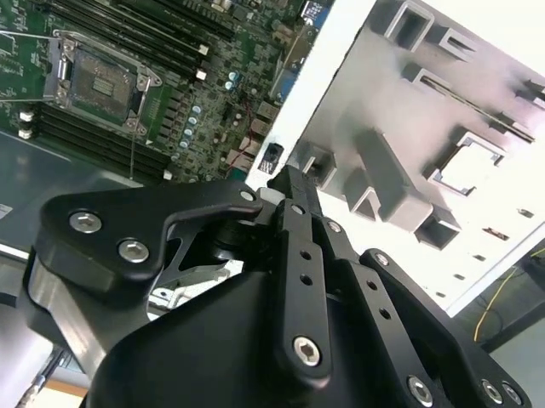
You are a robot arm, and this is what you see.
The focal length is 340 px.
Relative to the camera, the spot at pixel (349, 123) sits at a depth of 35.4 cm.
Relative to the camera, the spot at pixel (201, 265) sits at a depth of 10.7 cm.
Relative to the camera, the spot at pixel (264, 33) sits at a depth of 30.0 cm.
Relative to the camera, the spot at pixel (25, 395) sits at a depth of 40.8 cm.
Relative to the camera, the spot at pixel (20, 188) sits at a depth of 30.4 cm.
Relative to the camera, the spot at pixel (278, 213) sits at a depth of 11.9 cm.
